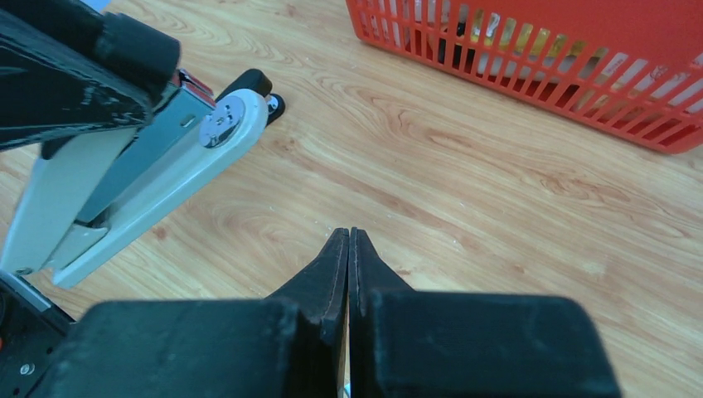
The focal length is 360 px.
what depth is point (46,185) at 14.5 cm
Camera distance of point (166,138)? 15.6 cm
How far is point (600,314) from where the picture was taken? 31.0 cm
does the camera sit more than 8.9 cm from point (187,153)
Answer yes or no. Yes
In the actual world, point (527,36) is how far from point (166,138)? 32.0 cm
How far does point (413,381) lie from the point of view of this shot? 2.9 cm
